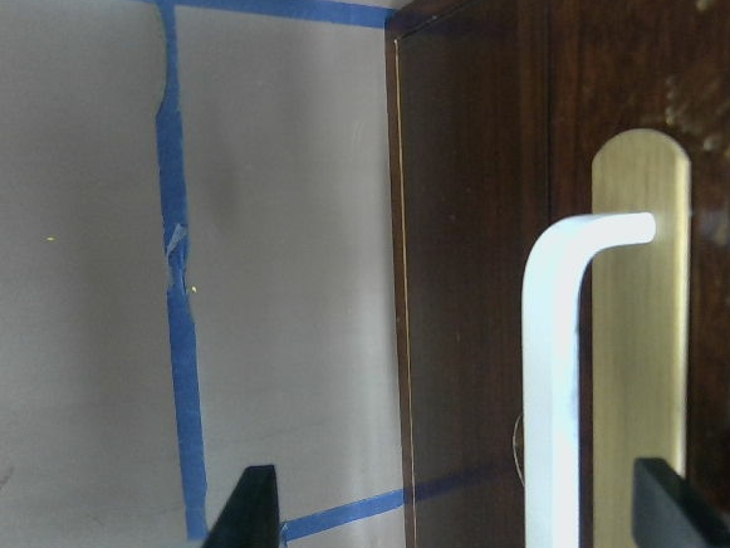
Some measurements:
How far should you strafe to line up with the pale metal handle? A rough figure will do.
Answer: 2 centimetres right
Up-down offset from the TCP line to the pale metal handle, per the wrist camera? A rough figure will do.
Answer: 6 centimetres up
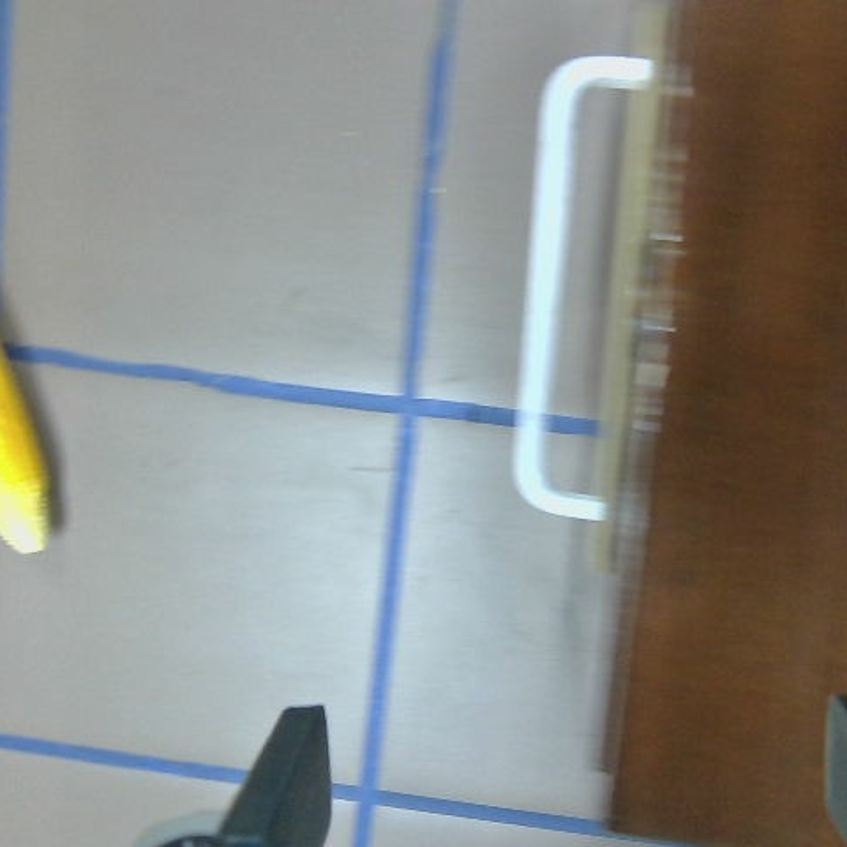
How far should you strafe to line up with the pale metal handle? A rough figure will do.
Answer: 3 centimetres right
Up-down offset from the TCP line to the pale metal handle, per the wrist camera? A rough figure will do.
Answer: 22 centimetres up
